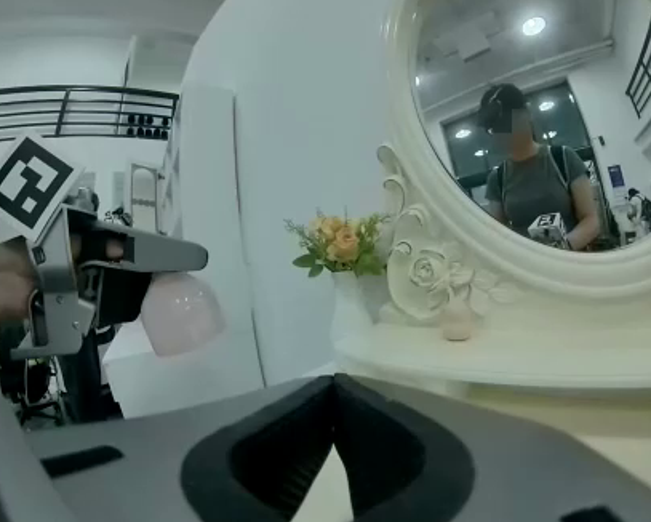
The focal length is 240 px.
(1) quick q: the held container at x=179, y=316 farther from cam than the point at x=331, y=50? True or false?
Solution: false
(2) How far from the camera would you say the point at x=287, y=87 is?
Solution: Roughly 68.2 centimetres from the viewpoint.
(3) Give the depth of the point at x=375, y=164 relative to the camera.
Solution: Close to 46.1 centimetres.
(4) What's the range from the camera to the point at x=154, y=266?
Solution: Approximately 17.3 centimetres.
(5) Find out if the point at x=507, y=128 is farther than 14 centimetres from the camera
True or false?
Solution: true
(6) Tell me the distance between the camera and the point at x=114, y=240.
Solution: 15.1 centimetres.
(7) Estimate the camera's range to the point at x=543, y=386.
Solution: It's 15.9 centimetres away.
